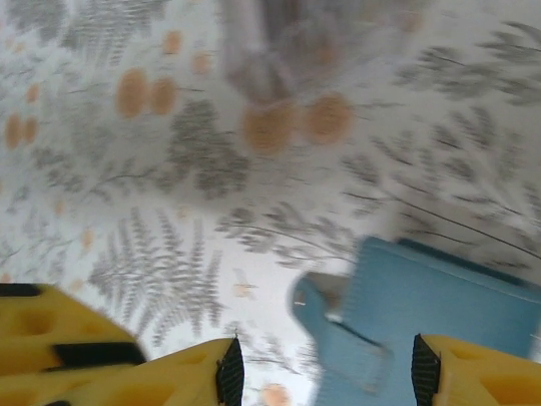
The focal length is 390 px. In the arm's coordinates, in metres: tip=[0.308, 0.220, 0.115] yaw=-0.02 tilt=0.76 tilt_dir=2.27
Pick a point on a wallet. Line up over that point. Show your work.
Wallet: at (406, 290)
Spot straight below the gripper: (421, 311)
Offset right in the image ~ -0.006 m
Offset up in the image ~ 0.008 m
Image right, in the arm's axes = (cos(yaw), sin(yaw)) = (cos(-0.02), sin(-0.02)) = (1.000, -0.020)
Image up, in the arm's axes = (-sin(yaw), cos(yaw)) = (0.020, 1.000)
Move = offset right * image right + offset up * image up = -0.006 * (1.000, -0.020) + 0.008 * (0.020, 1.000) = (-0.006, 0.008) m
Goal = tip + move = (0.308, 0.220) + (-0.006, 0.008) = (0.302, 0.228) m
Length of the move = sqrt((-0.006)**2 + 0.008**2) = 0.010 m
Lined up before the move (within 0.02 m)? 0.010 < 0.02, so yes
